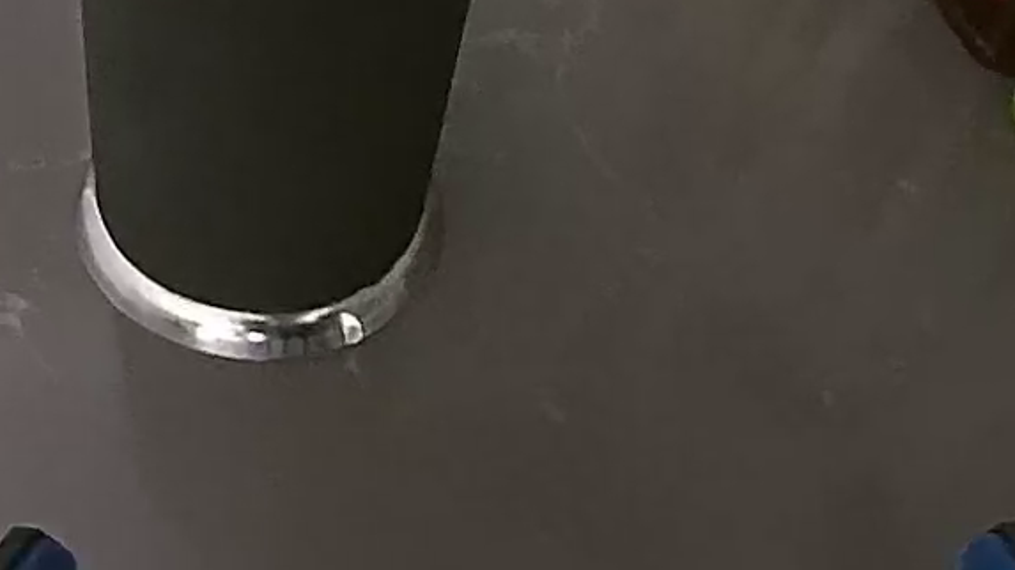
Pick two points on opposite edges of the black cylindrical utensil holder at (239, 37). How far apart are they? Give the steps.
Actual span ≈ 9.8 cm
Edge pixels: (84, 40), (461, 33)
Apparent span = √((461 − 84)² + (40 − 33)²) = 377 px
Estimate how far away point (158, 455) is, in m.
0.291
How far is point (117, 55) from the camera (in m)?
0.259
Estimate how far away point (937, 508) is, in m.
0.333
